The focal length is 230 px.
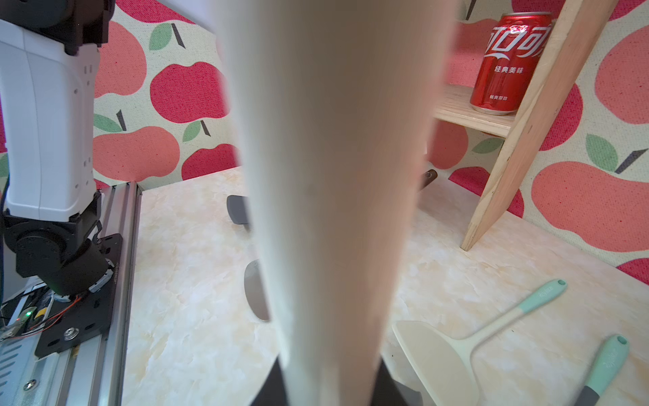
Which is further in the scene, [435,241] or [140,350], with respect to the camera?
[435,241]

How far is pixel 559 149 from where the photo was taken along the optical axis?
0.434 meters

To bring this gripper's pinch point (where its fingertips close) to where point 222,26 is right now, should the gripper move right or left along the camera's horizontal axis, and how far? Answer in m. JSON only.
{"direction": "left", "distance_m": 0.025}

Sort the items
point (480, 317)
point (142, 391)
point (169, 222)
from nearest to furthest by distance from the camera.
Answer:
point (142, 391), point (480, 317), point (169, 222)

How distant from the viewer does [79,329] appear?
30.0cm

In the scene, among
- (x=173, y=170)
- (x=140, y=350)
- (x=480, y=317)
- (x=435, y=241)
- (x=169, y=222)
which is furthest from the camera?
(x=173, y=170)

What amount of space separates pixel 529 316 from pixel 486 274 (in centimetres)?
7.0

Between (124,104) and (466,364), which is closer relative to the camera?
(466,364)

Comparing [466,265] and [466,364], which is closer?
[466,364]

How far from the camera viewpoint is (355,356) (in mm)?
65

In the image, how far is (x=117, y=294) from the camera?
0.348 metres

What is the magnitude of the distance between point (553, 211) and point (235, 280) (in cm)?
62.9

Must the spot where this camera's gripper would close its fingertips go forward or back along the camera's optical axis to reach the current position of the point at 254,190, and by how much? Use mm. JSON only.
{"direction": "back", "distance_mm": 31}

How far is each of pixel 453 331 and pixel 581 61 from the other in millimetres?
414

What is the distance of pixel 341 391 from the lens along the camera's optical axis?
0.062 metres

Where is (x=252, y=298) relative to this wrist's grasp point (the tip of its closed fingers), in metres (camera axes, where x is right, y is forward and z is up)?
(-0.112, 0.248, -0.094)

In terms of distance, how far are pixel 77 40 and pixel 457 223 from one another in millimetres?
591

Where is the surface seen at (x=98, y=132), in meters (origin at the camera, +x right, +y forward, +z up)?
(-0.528, 0.525, 0.135)

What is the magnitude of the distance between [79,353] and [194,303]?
131mm

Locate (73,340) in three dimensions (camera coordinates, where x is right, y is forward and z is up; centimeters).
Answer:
(-32.1, 28.9, -17.2)

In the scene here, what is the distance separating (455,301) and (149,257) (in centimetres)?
51.7

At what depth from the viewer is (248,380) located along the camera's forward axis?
0.870ft

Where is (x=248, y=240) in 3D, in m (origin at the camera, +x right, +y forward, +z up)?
(-0.149, 0.440, -0.080)

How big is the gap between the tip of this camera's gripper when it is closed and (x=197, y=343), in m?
0.292

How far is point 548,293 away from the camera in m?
0.340

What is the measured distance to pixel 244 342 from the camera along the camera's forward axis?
29.7 cm

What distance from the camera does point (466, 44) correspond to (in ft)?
1.713
